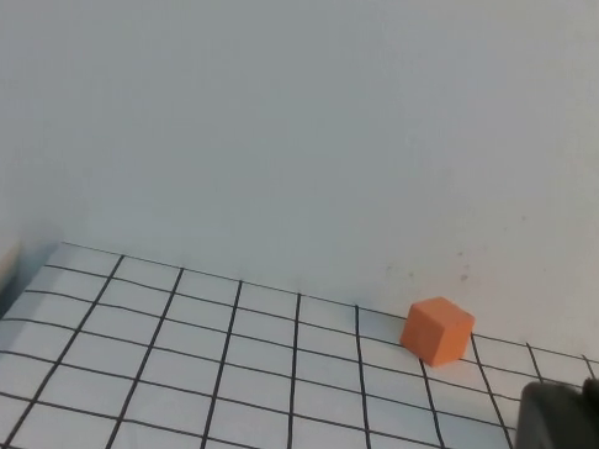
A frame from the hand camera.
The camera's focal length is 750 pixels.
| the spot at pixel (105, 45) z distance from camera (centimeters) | 51 |
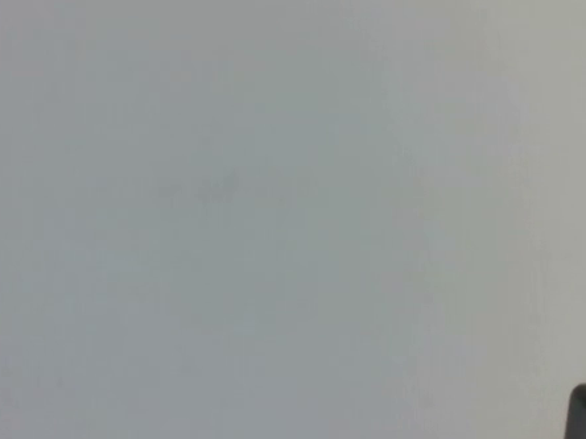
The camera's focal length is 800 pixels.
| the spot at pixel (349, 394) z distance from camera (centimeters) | 54 |
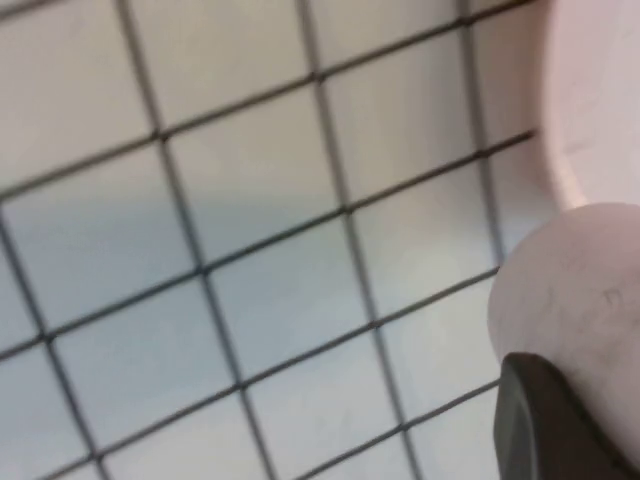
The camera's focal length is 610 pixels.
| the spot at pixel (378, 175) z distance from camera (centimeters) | 21 |
